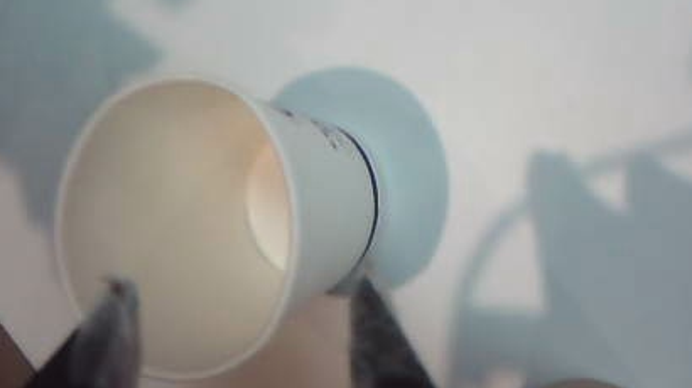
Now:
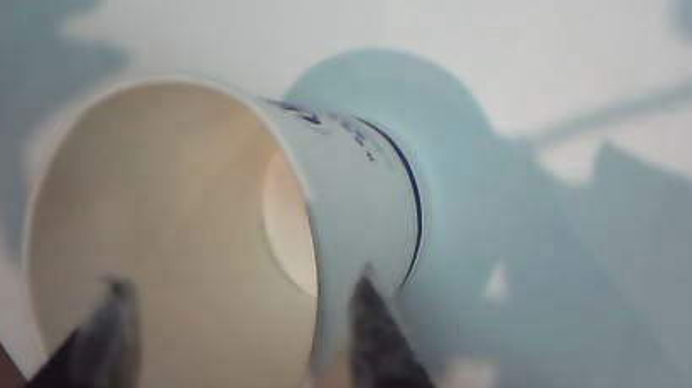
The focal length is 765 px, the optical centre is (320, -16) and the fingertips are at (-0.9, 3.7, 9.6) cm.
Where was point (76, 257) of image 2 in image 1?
[94, 236]
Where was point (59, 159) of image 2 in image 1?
[89, 146]
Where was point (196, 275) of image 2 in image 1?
[190, 252]
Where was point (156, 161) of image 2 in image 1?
[164, 152]
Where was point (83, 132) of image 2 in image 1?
[111, 122]
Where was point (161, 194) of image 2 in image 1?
[165, 183]
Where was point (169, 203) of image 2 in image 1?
[171, 191]
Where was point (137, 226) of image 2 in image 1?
[145, 209]
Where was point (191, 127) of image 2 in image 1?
[195, 123]
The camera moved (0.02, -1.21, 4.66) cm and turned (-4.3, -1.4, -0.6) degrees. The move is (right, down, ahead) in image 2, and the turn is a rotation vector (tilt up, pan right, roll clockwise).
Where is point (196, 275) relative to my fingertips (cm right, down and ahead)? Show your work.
Same point in image 1: (190, 252)
Lens distortion: small
Corrected for the turn = (190, 252) rotated by (4.3, 1.4, 0.6) degrees = (209, 187)
Shift in y = 187 − 275 = -88 px
Pixels from centre = 187 − (-16) = 203 px
Depth = (focal length × move down − pixels from centre × move ahead) / shift = (765 × (-1.21) − 203 × 4.66) / (-88) = (-925.65 − 945.98) / (-88) = -1871.63 / (-88) = 21.3 cm
Right of the camera = (x − centre x) × depth / focal length = (196 − 320) × 21.3 / 765 = -3.5 cm
Down from the camera = (y − centre y) × depth / focal length = (275 − (-16)) × 21.3 / 765 = 8.1 cm
Offset = (right, down, depth) − fingertips = (-3.5, 8.1, 21.3) − (-0.9, 3.7, 9.6) = (-2.6, 4.4, 11.7) cm
Would the fingertips close on that exact spot? no
